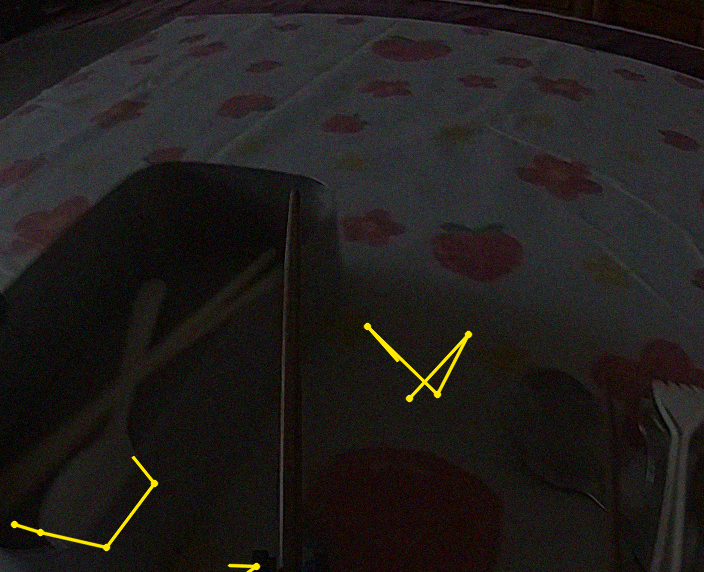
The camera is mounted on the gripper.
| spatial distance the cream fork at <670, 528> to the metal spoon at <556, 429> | 64 millimetres |
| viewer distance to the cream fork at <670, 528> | 185 millimetres |
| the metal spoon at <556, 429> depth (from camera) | 235 millimetres |
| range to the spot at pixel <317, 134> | 447 millimetres |
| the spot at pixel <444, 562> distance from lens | 195 millimetres |
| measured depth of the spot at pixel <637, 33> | 1034 millimetres |
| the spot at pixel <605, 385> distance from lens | 253 millimetres |
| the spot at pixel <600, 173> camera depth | 394 millimetres |
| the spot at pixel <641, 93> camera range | 512 millimetres |
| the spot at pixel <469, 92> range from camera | 500 millimetres |
